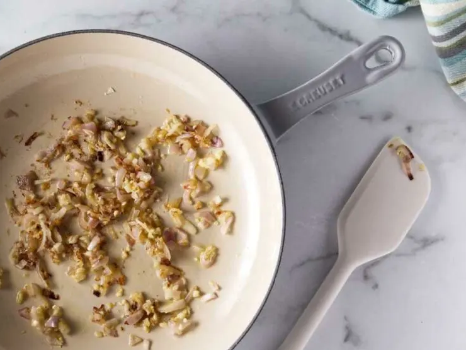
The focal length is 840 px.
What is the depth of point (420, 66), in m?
0.641
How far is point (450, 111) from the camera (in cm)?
64.4
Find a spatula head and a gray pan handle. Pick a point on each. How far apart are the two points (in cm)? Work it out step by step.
Spatula head: at (383, 204), depth ≈ 62.4 cm
Gray pan handle: at (331, 85), depth ≈ 58.0 cm
Gap in the image plane ≈ 9.3 cm
Depth gap = 62.4 - 58.0 = 4.4 cm
Distance = √(gap in the image plane² + depth gap²) = √(9.3² + 4.4²) = 10.3 cm
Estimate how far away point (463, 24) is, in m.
0.618
